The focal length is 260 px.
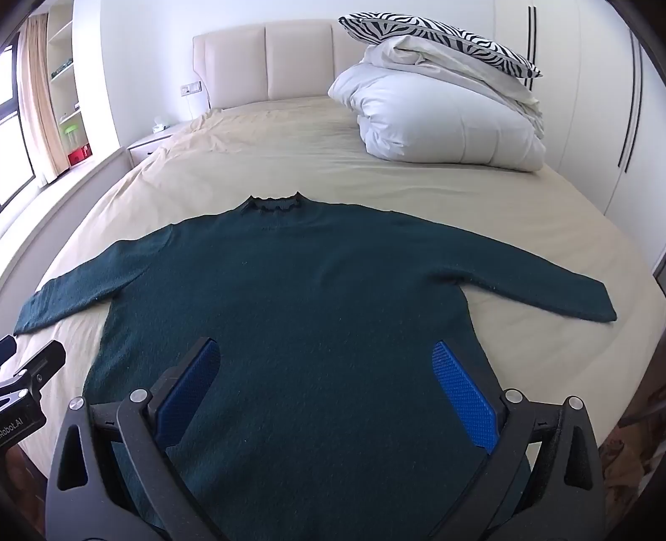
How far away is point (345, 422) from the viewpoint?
19.6cm

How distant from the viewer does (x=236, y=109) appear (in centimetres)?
135.9

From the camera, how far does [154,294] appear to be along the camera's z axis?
0.928ft

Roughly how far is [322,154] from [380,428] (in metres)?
0.671

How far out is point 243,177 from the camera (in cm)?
55.6

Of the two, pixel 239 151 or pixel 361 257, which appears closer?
pixel 361 257

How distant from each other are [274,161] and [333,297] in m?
0.487

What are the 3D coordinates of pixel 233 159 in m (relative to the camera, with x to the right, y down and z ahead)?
(-0.283, -0.317, 0.657)

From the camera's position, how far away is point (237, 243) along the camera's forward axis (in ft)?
1.163

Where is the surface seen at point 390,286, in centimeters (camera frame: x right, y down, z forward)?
(7.1, 2.0, 31.4)

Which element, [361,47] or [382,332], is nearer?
[382,332]

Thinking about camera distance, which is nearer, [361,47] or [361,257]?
[361,257]

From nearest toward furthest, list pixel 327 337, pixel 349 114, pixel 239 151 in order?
pixel 327 337, pixel 239 151, pixel 349 114

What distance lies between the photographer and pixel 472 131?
56.2 cm

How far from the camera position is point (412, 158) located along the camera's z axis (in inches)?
25.52

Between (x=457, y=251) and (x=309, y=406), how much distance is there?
11.98 inches

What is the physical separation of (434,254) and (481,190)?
34.3cm

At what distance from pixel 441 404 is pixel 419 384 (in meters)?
0.031

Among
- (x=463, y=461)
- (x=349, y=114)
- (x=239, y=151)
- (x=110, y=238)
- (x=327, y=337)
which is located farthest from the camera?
(x=349, y=114)

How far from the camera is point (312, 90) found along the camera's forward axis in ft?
4.716

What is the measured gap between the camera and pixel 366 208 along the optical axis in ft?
1.475

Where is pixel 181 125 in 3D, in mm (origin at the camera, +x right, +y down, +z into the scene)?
(-1102, -1053, 1442)

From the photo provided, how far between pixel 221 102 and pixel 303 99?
0.578 metres
